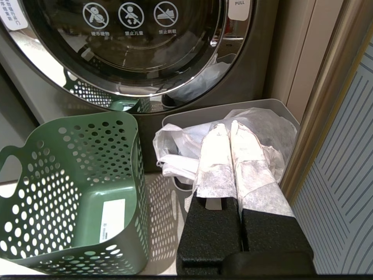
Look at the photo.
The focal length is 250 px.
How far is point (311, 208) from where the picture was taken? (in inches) Seen from the camera, point (311, 208) lies at a depth of 17.1 in.
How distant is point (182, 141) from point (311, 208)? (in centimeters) The segment joining point (311, 208) and point (182, 141) has a length of 30.9 cm.
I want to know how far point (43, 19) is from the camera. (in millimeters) Looking through the camera, point (43, 19) is about 545 mm away.
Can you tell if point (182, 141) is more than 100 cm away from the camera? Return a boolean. False
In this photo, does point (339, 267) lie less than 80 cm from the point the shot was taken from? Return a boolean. True
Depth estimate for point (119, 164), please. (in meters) The camera is separated from point (119, 164) by 0.840 m.
